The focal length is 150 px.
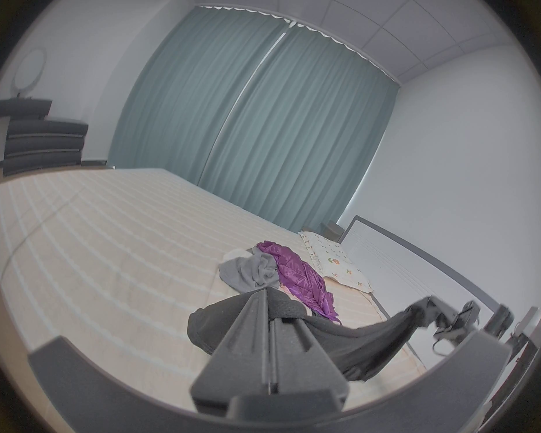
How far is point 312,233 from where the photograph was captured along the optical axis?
4.415 ft

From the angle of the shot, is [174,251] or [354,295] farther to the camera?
[354,295]

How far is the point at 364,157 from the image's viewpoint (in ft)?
5.10

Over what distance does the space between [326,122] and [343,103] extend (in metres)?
0.36

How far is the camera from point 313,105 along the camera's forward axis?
1.40m

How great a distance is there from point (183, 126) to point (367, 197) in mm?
2175

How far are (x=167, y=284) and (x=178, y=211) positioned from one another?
1.599 feet

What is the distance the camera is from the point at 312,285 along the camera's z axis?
56.3 cm

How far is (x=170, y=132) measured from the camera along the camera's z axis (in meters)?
1.43

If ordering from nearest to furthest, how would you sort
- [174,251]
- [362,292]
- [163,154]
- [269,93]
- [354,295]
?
[174,251], [354,295], [362,292], [269,93], [163,154]

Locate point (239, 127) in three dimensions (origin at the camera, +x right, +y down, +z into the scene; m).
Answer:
(-0.336, -0.954, 1.460)

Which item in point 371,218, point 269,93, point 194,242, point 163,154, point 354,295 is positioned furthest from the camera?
point 163,154

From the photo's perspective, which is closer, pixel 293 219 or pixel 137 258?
pixel 137 258

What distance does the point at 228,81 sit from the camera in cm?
130.3

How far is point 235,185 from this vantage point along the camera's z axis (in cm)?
162.8

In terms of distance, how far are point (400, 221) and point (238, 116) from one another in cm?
179.2

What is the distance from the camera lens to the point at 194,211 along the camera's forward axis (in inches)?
31.99

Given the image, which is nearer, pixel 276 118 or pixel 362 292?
pixel 362 292

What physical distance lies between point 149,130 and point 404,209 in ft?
9.07

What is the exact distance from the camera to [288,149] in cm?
153.1

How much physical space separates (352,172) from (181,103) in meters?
2.18

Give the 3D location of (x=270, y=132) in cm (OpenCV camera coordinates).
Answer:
(-0.1, -89.0, 148.3)

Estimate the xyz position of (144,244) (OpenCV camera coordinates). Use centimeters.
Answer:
(-41.2, 9.1, 39.8)
